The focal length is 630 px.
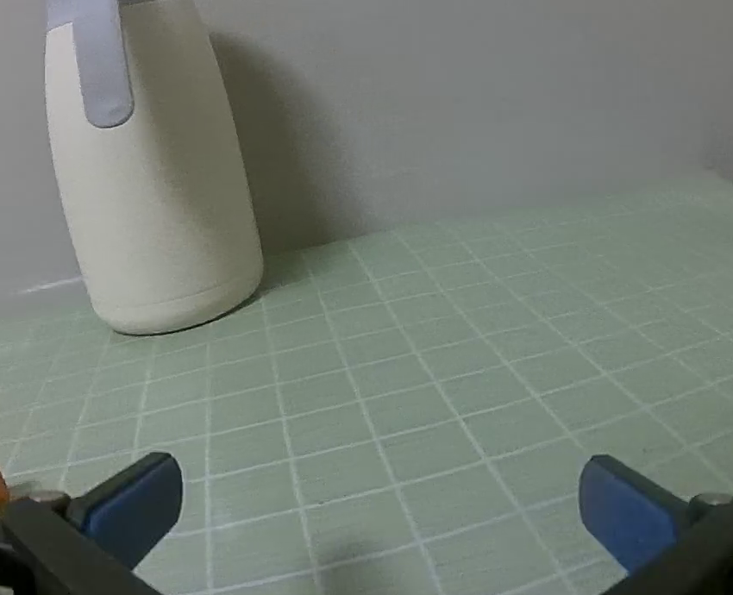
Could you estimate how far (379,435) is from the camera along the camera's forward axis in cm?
27.2

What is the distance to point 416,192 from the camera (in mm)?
544

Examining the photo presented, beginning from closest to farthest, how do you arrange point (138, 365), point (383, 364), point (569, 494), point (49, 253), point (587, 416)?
point (569, 494) → point (587, 416) → point (383, 364) → point (138, 365) → point (49, 253)

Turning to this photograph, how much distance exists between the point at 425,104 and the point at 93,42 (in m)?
0.29

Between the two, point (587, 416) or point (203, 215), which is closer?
point (587, 416)

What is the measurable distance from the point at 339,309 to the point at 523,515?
216 mm

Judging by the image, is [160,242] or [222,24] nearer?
[160,242]

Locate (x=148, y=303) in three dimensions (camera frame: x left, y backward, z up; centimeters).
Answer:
(14.0, -39.7, -0.4)

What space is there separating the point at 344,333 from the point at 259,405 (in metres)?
0.08

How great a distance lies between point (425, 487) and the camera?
23.5 cm

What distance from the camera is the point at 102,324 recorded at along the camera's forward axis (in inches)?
17.43

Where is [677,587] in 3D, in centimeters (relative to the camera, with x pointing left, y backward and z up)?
(-3.6, -6.3, -3.4)

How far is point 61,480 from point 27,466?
1.16 inches

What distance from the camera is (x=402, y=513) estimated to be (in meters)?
0.22

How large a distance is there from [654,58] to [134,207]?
1.577 ft

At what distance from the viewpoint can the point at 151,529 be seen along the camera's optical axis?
0.12 metres

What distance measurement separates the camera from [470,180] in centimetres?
54.9

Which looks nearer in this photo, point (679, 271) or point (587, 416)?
point (587, 416)

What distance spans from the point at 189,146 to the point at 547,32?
1.089 ft

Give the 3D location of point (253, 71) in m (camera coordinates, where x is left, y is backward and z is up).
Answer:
(0.090, -0.487, 0.181)

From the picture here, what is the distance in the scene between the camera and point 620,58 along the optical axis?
0.53 meters

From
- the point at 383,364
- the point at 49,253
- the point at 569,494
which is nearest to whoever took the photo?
the point at 569,494

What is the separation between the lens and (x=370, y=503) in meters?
0.23
